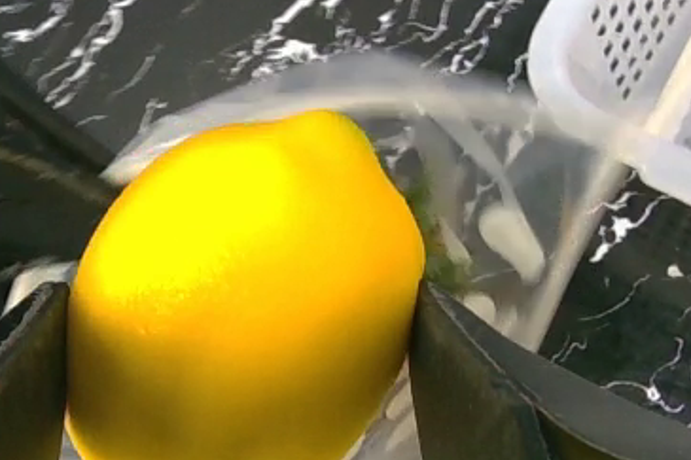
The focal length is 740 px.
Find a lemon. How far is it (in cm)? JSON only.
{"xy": [250, 273], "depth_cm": 11.8}
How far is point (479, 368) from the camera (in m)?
0.10
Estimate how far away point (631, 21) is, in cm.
32.0
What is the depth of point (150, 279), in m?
0.12
